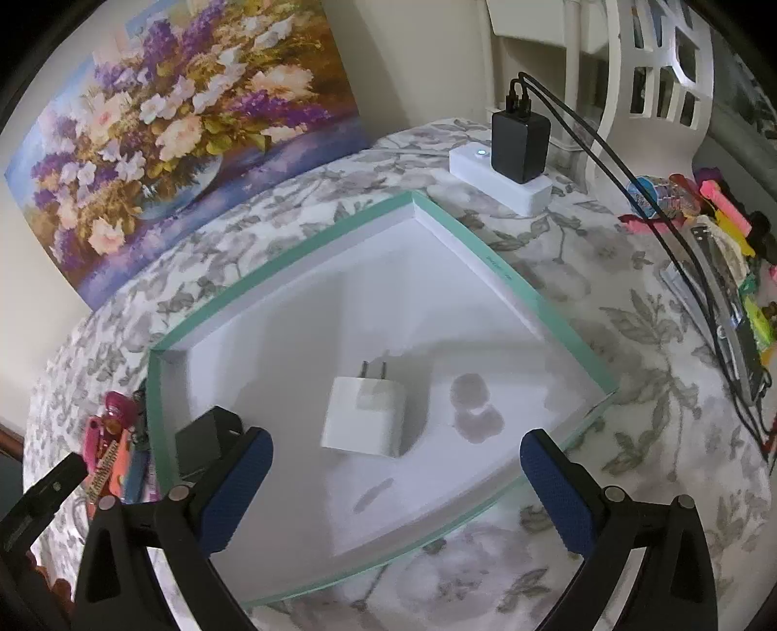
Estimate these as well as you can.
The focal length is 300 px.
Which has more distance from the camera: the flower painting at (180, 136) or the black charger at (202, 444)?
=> flower painting
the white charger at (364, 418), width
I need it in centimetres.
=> 4.3
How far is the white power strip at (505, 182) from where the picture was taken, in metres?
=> 0.243
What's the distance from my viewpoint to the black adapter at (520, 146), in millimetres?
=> 200
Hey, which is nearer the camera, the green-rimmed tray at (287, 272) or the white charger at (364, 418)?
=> white charger
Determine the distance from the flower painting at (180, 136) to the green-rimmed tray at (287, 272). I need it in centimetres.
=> 29.4
